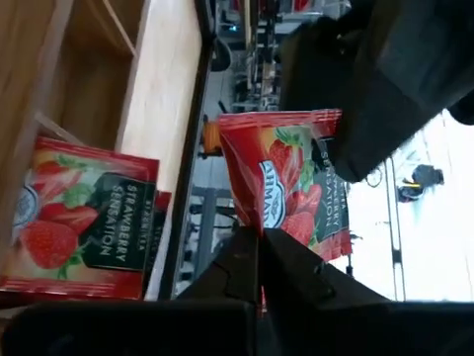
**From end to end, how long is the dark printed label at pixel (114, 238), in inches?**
I'd put the dark printed label at pixel (114, 238) at 1.7 in.

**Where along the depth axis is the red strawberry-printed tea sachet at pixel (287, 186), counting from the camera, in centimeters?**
I'd say 11.4 cm.

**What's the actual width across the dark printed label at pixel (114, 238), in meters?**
I'd estimate 0.025 m.

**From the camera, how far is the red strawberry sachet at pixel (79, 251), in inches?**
5.5 in from the camera.

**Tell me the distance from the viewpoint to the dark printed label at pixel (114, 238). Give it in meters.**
Depth: 0.146 m.

